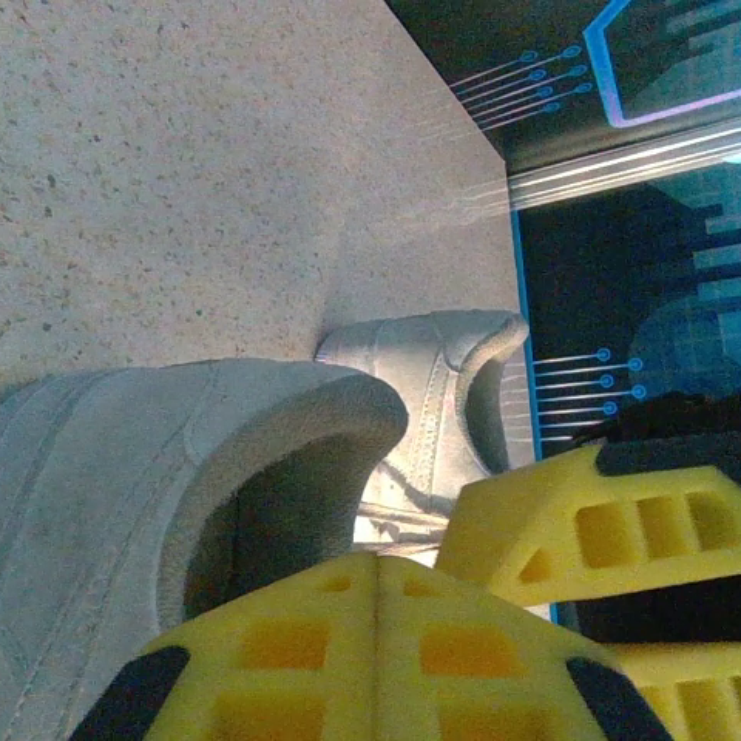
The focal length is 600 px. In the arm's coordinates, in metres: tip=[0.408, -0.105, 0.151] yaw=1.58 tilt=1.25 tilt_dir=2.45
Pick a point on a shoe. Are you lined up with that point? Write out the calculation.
Shoe: at (119, 502)
Where the gripper would land if it went straight down: (113, 585)
Error right in the image ≈ 0.000 m
Error up in the image ≈ 0.017 m
Image right, in the arm's axes = (cos(yaw), sin(yaw)) = (cos(1.58), sin(1.58)) = (-0.009, 1.000)
Image up, in the arm's axes = (-sin(yaw), cos(yaw)) = (-1.000, -0.009)
Move = error right · image right + error up · image up = 0.000 · (-0.009, 1.000) + 0.017 · (-1.000, -0.009) = (-0.017, 0.000) m
Target = tip + move = (0.408, -0.105) + (-0.017, 0.000) = (0.391, -0.105) m
Length of the move = √((-0.017)² + 0.000²) = 0.017 m
Lined up (within 0.02 m)? 0.017 < 0.02, so yes
